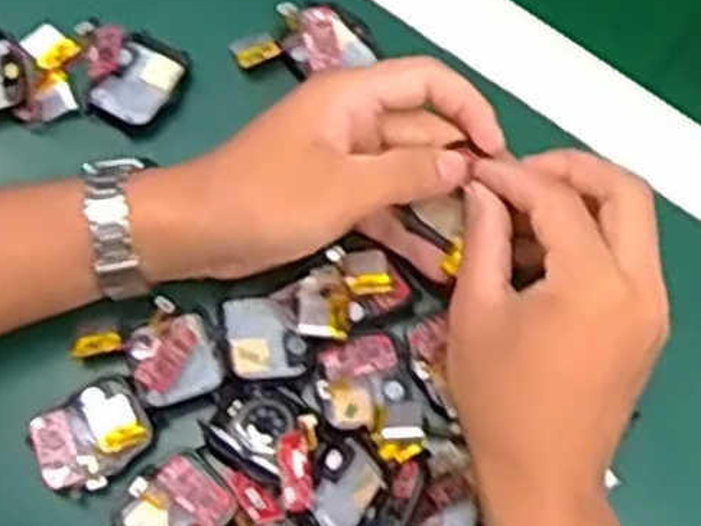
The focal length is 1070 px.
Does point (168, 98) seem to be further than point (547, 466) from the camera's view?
Yes

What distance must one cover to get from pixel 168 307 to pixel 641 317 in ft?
0.64

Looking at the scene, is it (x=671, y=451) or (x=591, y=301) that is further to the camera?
(x=671, y=451)

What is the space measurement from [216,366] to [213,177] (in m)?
0.08

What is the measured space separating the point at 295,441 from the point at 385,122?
5.25 inches

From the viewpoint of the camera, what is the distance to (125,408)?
1.440ft

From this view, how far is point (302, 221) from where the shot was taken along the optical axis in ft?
1.35

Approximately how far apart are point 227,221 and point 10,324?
0.10 meters

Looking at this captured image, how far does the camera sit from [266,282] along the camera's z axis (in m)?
0.46

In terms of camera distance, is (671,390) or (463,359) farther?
(671,390)

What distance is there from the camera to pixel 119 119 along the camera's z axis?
486 mm

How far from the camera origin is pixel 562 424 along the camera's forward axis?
37.5 centimetres

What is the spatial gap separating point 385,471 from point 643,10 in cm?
31.5

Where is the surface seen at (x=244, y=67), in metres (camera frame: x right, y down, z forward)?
(-0.048, -0.090, 0.492)

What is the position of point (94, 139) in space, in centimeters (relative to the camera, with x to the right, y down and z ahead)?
(-11.7, -5.6, 49.1)

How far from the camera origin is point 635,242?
1.269 feet

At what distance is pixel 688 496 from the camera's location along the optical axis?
467 mm

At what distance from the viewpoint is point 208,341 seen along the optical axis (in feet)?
1.49

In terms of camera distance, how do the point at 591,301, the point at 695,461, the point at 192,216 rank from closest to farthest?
the point at 591,301, the point at 192,216, the point at 695,461

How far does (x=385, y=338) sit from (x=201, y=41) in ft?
0.54

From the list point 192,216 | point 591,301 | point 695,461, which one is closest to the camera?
point 591,301

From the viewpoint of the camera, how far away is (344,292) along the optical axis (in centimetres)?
44.7

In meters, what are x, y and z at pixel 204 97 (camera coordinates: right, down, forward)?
(-0.067, -0.076, 0.491)
